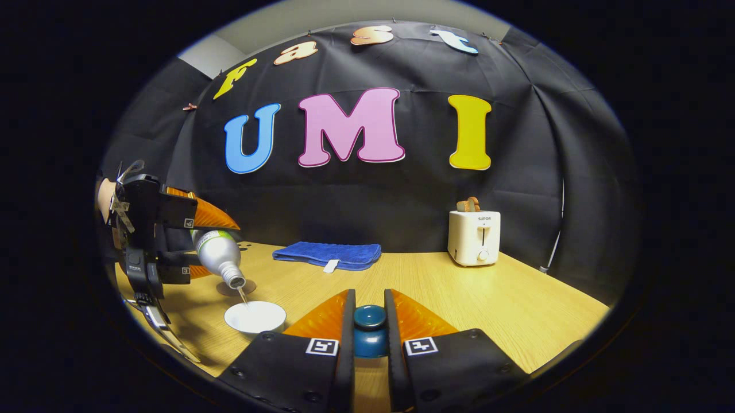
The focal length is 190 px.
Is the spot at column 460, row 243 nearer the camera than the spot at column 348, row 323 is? No.
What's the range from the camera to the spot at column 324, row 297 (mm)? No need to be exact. 313
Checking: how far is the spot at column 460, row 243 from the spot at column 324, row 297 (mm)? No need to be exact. 369
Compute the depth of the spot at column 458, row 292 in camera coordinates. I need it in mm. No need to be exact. 296
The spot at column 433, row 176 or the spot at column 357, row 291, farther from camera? spot at column 433, row 176
